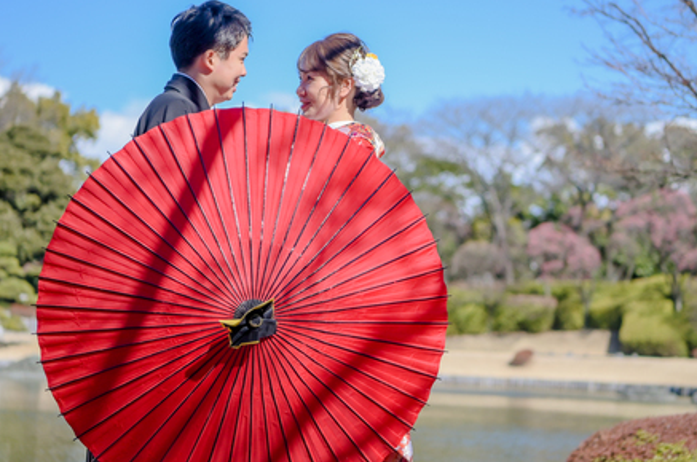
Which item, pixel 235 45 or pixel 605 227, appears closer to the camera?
pixel 235 45

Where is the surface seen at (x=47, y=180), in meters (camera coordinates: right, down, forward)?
(-8.04, -1.36, 23.33)

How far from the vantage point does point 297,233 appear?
1792 millimetres

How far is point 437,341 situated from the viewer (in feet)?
6.14

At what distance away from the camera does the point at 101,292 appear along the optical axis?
1759 mm

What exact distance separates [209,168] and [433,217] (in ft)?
92.1

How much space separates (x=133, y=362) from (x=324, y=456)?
451mm

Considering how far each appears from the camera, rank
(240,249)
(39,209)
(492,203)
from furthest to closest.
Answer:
(492,203)
(39,209)
(240,249)

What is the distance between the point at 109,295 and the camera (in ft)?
5.77

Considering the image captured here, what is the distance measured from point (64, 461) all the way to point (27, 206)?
17232mm

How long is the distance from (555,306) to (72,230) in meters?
25.1

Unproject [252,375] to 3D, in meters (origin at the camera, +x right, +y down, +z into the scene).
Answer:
(-0.20, 0.30, 1.79)

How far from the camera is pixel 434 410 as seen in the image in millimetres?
12759

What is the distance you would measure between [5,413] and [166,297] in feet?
30.6

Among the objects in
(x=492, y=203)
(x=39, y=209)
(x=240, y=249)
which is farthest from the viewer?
(x=492, y=203)

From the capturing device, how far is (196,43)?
2.06m

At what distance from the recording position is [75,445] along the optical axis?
8.24 metres

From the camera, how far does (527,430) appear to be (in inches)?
416

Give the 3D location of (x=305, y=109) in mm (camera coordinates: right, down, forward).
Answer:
(-113, -322, 2237)

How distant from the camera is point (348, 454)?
73.5 inches

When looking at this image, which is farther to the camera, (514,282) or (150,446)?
(514,282)

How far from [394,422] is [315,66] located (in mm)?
922

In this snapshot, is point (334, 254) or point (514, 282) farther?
point (514, 282)
